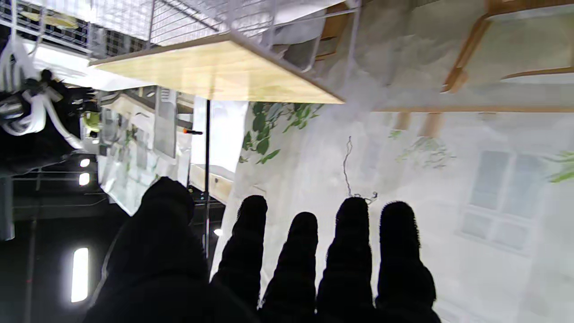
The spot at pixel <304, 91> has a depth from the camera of 37 cm.
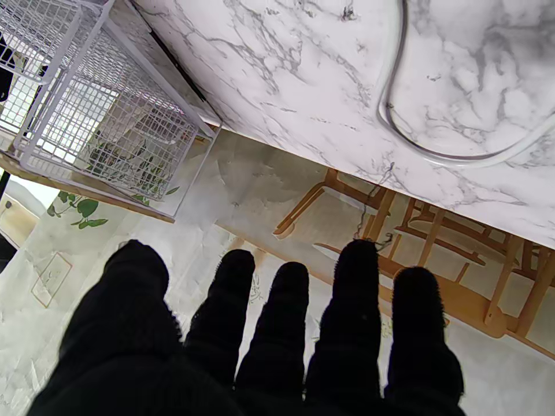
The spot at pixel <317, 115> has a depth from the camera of 33 cm.
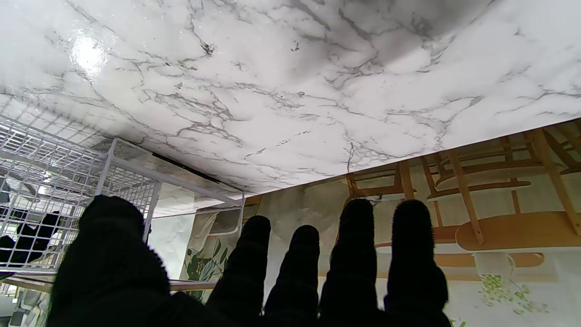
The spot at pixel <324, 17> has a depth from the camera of 16 cm.
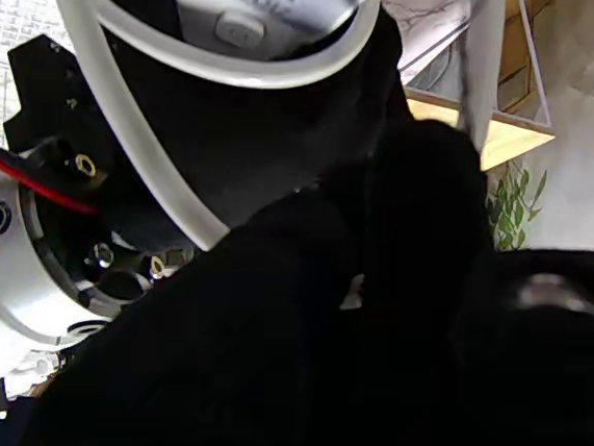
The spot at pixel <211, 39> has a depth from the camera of 18 cm.
